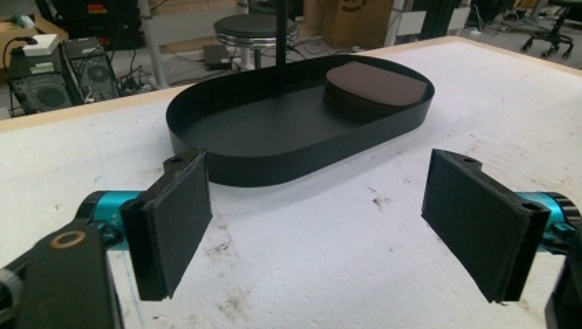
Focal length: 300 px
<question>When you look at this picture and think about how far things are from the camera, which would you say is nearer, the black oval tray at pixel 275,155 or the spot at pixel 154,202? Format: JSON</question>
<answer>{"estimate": "spot at pixel 154,202"}</answer>
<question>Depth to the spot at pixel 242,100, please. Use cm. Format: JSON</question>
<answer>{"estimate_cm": 34.5}</answer>
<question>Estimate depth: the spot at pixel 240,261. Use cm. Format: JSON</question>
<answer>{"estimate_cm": 18.2}</answer>
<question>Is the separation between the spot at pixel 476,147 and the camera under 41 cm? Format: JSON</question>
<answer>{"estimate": true}</answer>
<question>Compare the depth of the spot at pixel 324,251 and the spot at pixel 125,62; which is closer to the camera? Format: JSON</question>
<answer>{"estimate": "spot at pixel 324,251"}</answer>
